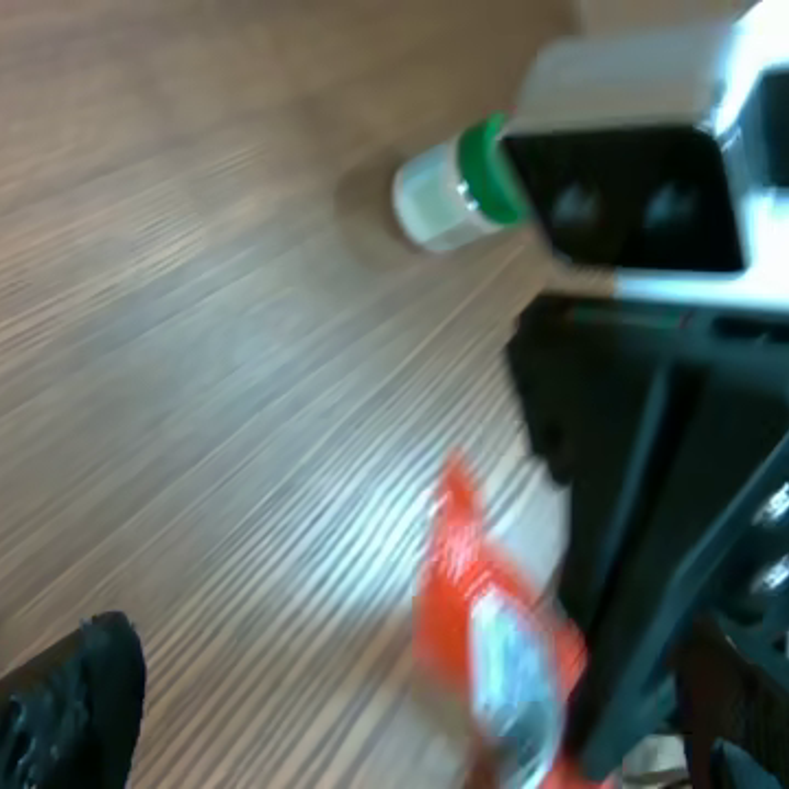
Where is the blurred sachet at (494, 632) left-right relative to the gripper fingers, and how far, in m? Right: 0.012 meters.
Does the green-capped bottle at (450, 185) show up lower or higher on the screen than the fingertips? Higher.
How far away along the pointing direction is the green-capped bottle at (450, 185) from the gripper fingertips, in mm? About 381 millimeters.
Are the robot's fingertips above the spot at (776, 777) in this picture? Yes.
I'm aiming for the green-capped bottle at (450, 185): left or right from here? Right.
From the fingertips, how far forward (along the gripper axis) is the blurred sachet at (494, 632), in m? About 0.005 meters.
